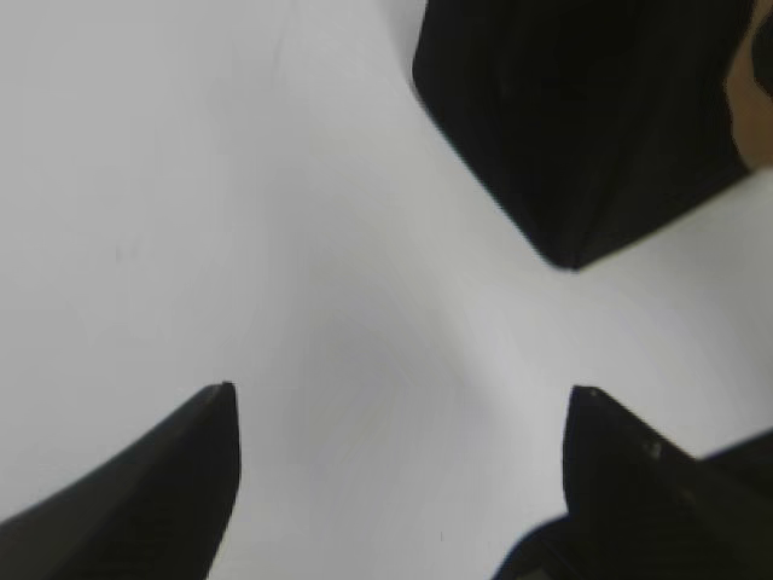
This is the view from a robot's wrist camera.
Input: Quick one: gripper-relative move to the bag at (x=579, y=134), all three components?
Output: 107 mm right, 26 mm up, 255 mm forward
